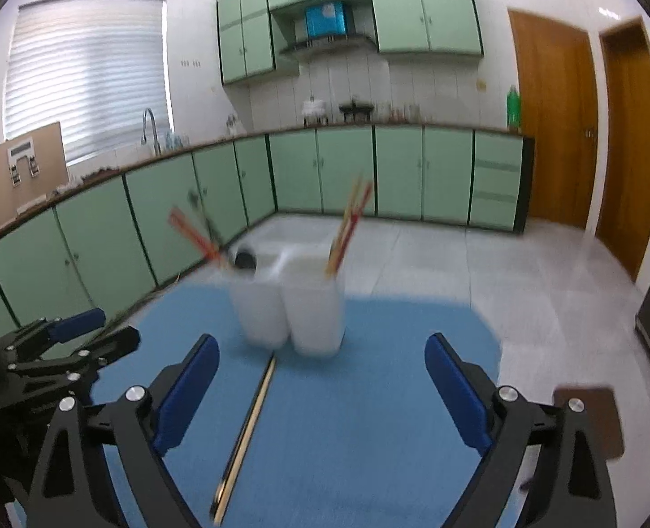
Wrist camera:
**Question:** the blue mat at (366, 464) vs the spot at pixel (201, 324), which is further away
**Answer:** The spot at pixel (201, 324)

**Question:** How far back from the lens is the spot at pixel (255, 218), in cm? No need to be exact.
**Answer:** Around 220 cm

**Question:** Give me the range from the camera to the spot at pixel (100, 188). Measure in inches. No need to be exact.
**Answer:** Around 39 in

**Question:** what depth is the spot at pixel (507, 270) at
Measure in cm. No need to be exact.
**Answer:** Around 135 cm

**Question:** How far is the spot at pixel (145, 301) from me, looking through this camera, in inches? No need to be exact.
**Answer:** Around 53 in

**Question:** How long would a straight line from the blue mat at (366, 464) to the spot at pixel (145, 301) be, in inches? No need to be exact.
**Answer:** Around 62 in

